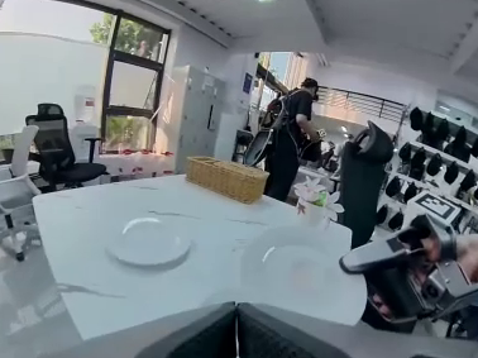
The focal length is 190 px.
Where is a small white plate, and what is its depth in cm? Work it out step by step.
Pixel: (147, 242)
Edges: (111, 242), (189, 242)
Size in pixels = 189 - 111 = 78 px
Actual size ~ 14.7 cm
Depth = focal length * actual size / size in pixels = 190 * 14.7 / 78 = 35.8 cm
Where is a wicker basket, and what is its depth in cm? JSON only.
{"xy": [242, 184], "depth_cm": 63.0}
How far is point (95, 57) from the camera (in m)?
1.933
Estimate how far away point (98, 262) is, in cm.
26.0
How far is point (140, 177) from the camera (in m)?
2.806
